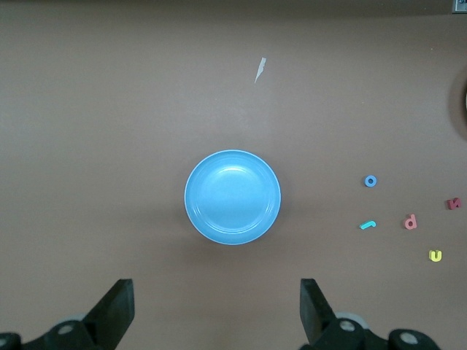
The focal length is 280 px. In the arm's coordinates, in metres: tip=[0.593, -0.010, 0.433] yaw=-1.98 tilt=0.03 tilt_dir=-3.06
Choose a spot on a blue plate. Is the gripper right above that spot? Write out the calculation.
Blue plate: pixel (232, 189)
Spot straight below the gripper: (227, 183)
Offset right in the picture ≈ 0.010 m
Offset up in the picture ≈ -0.014 m
Picture right, in the arm's axes = (cos(yaw), sin(yaw)) = (cos(-1.98), sin(-1.98)) = (-0.398, -0.917)
Picture up, in the arm's axes = (-sin(yaw), cos(yaw)) = (0.917, -0.398)
Move = offset right × picture right + offset up × picture up = 0.010 × (-0.398, -0.917) + (-0.014) × (0.917, -0.398) = (-0.017, -0.004) m
New position = tip + move = (0.593, -0.010) + (-0.017, -0.004) = (0.576, -0.014) m
Length of the move = √((-0.017)² + (-0.004)²) = 0.017 m
Lined up (within 0.02 m)? 0.017 < 0.02, so yes
